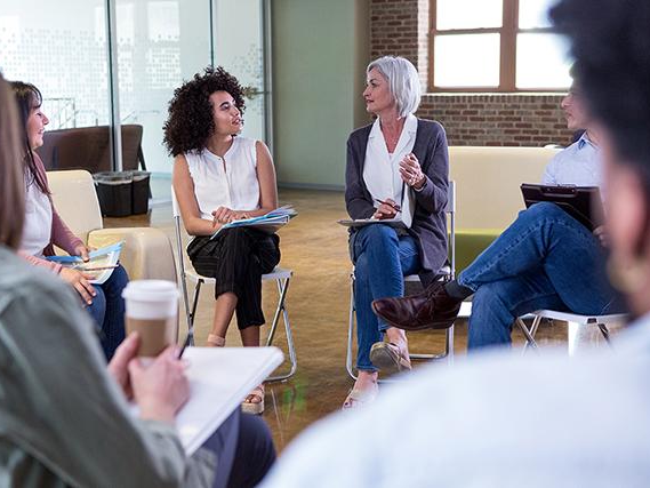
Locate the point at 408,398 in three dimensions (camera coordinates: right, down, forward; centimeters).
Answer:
(5, 10, 61)

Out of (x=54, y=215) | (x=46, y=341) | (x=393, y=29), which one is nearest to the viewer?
(x=46, y=341)

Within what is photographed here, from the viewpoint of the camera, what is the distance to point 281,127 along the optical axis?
1121 centimetres

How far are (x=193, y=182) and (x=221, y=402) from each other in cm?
257

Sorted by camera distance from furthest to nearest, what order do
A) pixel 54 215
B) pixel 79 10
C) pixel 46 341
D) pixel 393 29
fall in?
pixel 393 29, pixel 79 10, pixel 54 215, pixel 46 341

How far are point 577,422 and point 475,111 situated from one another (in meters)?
10.0

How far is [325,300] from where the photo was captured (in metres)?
5.46

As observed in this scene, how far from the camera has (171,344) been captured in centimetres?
158

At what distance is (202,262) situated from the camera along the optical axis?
3.88 meters

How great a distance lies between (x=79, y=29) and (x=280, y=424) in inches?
242

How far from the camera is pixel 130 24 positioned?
30.0 feet

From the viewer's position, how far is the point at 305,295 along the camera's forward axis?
219 inches

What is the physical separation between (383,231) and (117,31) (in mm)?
6016

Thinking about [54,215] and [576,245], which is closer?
[576,245]

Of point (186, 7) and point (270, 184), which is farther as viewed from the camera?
point (186, 7)

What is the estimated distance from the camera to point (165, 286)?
5.19 ft

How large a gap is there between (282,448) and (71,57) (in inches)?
245

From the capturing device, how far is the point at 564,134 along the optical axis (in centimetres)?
997

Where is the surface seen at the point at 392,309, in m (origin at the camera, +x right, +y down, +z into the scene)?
(0.23, 0.23, 3.41)

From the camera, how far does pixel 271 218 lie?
3.67 metres

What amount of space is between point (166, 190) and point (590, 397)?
30.7 feet

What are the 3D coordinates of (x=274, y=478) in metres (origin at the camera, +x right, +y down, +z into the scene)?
(-0.03, 0.16, 0.67)

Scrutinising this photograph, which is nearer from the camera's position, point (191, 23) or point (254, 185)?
point (254, 185)
